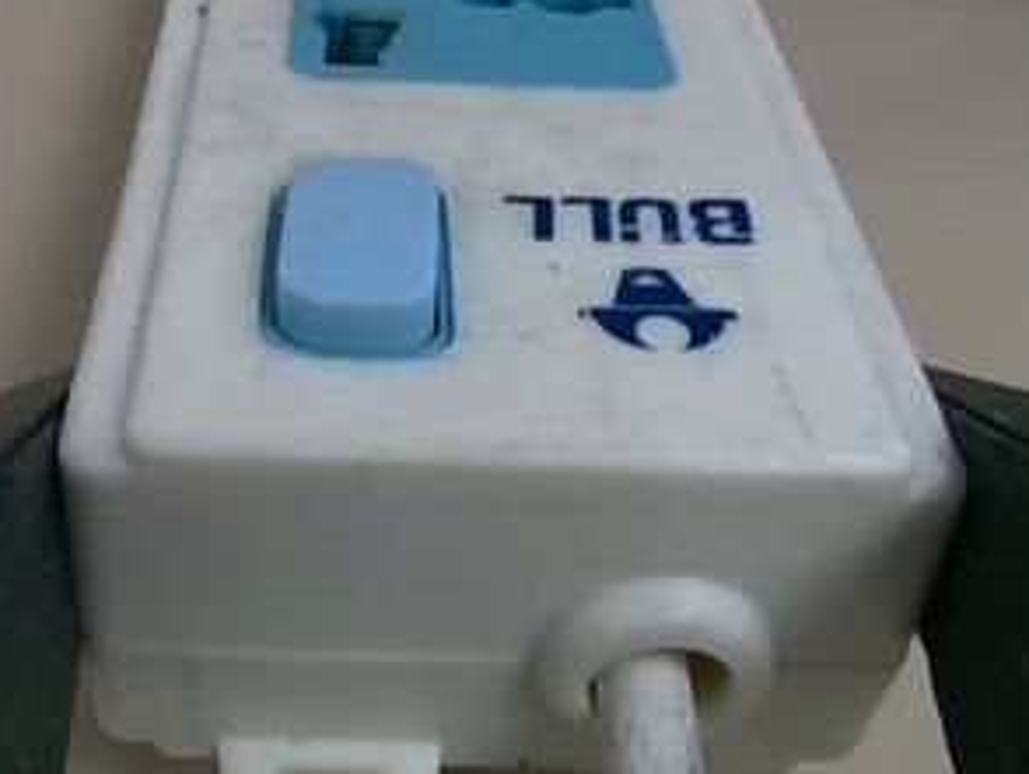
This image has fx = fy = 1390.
- how wide would u say the blue switch @ (x=362, y=260) is
I need it in cm. No need to be exact.
- 1 centimetre
- how far away is the power strip @ (x=502, y=376) from the camera in this shot
I need it in cm. No need to be exact.
- 9 centimetres
- Tell me the distance from the camera to the blue switch @ (x=362, y=260). I need it in cm. No need to be exact.
- 9 centimetres
